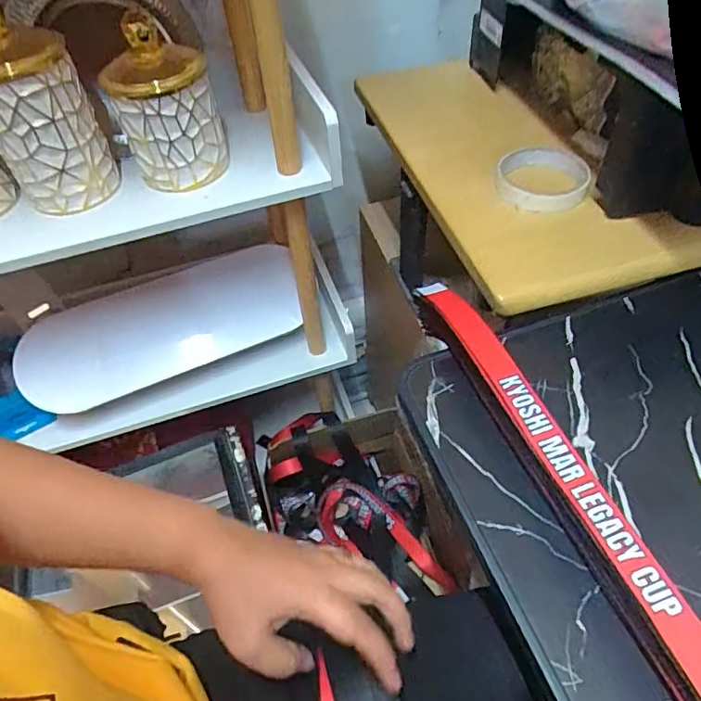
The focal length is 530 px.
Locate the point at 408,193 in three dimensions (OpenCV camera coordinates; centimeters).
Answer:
(6.8, -18.6, 62.8)

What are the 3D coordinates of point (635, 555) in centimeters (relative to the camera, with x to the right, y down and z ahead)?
(16.6, 12.0, 31.0)

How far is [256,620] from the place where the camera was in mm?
339

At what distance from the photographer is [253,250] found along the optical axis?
0.822 meters

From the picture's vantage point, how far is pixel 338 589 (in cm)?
34.7

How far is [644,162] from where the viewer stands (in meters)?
0.493

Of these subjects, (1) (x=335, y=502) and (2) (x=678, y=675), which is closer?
(2) (x=678, y=675)

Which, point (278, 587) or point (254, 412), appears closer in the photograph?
point (278, 587)

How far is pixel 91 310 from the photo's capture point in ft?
2.726

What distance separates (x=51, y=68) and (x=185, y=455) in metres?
0.575

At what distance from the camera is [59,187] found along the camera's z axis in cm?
56.3

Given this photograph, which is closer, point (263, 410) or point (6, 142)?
point (6, 142)

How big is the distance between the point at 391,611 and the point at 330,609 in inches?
1.79

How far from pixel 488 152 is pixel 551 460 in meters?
0.407

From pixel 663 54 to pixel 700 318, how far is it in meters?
0.226

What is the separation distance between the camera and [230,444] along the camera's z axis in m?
0.879

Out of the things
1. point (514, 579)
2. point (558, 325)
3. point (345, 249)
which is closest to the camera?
point (514, 579)

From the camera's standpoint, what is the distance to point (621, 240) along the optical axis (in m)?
0.494

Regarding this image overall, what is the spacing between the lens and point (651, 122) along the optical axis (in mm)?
479

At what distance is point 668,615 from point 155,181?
594 mm

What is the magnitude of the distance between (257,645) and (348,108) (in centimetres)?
83.3

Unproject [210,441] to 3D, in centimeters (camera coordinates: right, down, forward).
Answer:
(-23.1, 15.1, 88.0)

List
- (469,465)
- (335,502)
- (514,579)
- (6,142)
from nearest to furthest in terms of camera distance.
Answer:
(514,579)
(469,465)
(6,142)
(335,502)
